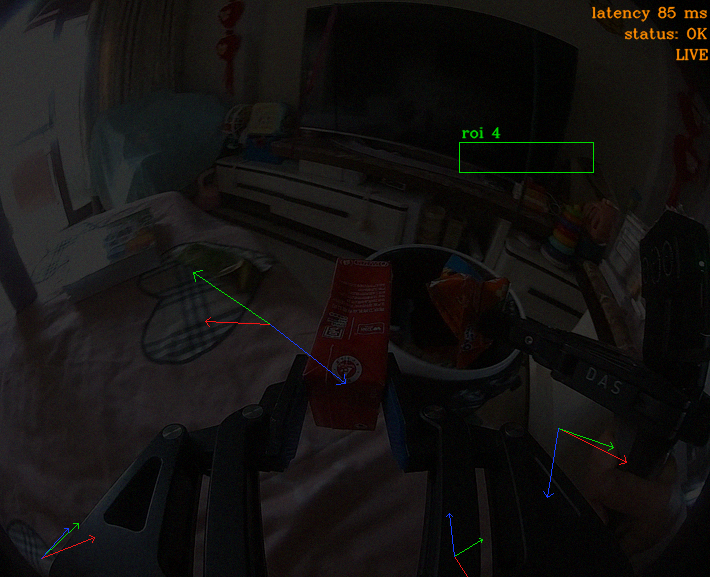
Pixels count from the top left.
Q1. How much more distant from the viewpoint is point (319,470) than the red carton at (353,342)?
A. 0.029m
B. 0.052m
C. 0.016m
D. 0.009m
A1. B

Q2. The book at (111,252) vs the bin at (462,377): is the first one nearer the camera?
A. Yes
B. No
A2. B

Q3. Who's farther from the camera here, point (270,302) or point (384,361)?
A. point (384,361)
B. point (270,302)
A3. B

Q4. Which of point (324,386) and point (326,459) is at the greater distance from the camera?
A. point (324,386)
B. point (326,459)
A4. B

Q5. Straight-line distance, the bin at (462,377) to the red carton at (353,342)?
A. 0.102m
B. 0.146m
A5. B

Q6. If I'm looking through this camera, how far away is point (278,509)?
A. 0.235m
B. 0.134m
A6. B

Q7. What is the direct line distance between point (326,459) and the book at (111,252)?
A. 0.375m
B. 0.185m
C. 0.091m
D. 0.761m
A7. A

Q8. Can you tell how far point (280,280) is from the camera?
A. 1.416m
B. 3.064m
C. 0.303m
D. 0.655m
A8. C

